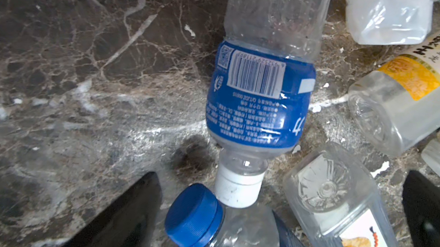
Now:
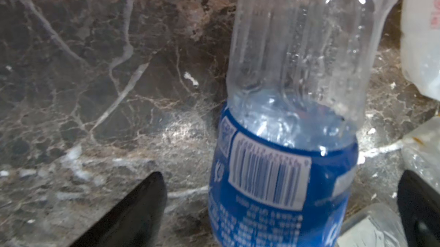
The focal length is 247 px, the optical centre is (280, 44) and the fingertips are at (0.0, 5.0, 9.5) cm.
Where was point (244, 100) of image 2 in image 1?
[240, 28]
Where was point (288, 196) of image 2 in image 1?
[270, 88]
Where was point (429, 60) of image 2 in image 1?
[362, 14]
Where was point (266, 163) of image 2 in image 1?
[256, 64]
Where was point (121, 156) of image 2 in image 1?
[125, 92]
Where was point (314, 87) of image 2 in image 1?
[288, 19]
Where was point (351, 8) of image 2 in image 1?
out of view
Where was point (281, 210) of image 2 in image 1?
[265, 98]
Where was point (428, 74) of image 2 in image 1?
[362, 24]
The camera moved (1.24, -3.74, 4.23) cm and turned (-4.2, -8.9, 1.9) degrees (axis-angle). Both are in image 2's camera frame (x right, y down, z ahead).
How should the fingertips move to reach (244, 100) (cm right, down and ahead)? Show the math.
In image 1: (240, 28)
Lens distortion: small
Corrected for the turn = (240, 28) rotated by (4.2, 8.9, -1.9) degrees = (278, 11)
Parallax in y = 11 − 100 = -89 px
Pixels from centre = 11 − 44 = -33 px
Depth = (focal length × move down − pixels from centre × move ahead) ÷ parallax = (247 × (-3.74) − (-33) × 4.23) ÷ (-89) = (-923.78 − (-139.59)) ÷ (-89) = -784.19 ÷ (-89) = 8.8 cm
Right of the camera = (x − centre x) × depth ÷ focal length = (244 − 280) × 8.8 ÷ 247 = -1.3 cm
Down from the camera = (y − centre y) × depth ÷ focal length = (100 − 44) × 8.8 ÷ 247 = 2.0 cm
Offset = (right, down, depth) − fingertips = (-1.3, 2.0, 8.8) − (0.0, 5.0, 9.5) = (-1.3, -3.0, -0.7) cm
Between the fingers? no
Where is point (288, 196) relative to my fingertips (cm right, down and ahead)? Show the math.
In image 1: (270, 88)
Lens distortion: small
Corrected for the turn = (270, 88) rotated by (4.2, 8.9, -1.9) degrees = (310, 69)
Parallax in y = 69 − 196 = -127 px
Pixels from centre = 69 − 44 = 25 px
Depth = (focal length × move down − pixels from centre × move ahead) ÷ parallax = (247 × (-3.74) − 25 × 4.23) ÷ (-127) = (-923.78 − 105.75) ÷ (-127) = -1029.53 ÷ (-127) = 8.1 cm
Right of the camera ≈ 0.3 cm
Down from the camera ≈ 4.7 cm
Offset = (right, down, depth) − fingertips = (0.3, 4.7, 8.1) − (0.0, 5.0, 9.5) = (0.3, -0.3, -1.4) cm
Between the fingers? yes
